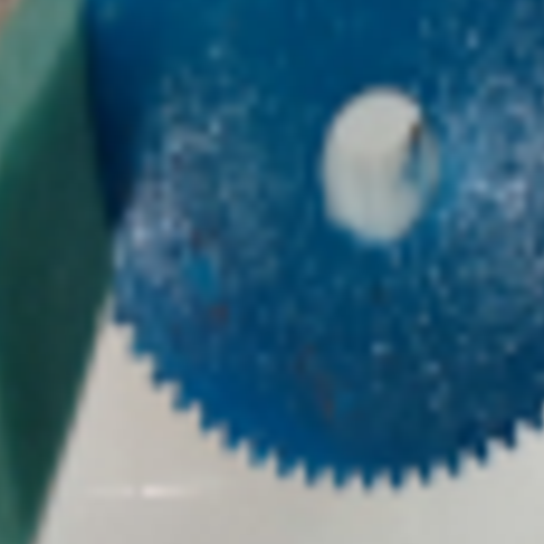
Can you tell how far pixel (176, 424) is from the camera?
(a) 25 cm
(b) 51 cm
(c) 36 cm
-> c
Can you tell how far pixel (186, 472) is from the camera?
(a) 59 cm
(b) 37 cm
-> b
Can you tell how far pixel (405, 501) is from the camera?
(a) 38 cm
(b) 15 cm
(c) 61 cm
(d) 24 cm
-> a
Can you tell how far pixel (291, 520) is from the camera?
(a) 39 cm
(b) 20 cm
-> a
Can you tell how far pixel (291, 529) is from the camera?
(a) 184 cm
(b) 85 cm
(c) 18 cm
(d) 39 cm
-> d
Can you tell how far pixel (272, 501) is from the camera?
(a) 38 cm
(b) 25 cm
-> a
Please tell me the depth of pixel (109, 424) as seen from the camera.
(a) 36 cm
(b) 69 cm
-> a
